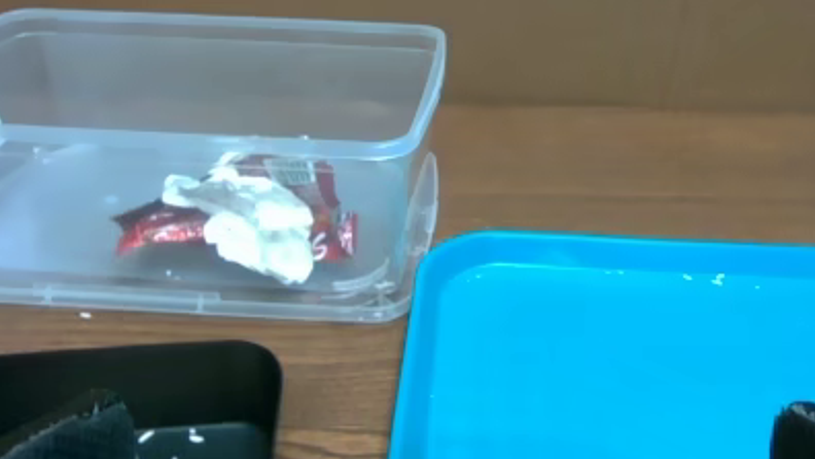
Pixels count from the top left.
Camera view: the red wrapper at (167, 227) left or right of the gripper? Answer: Left
Is the red wrapper at (167, 227) beyond where the jaws end up after a 13 cm advance along their pointing direction? Reply YES or NO. Answer: YES
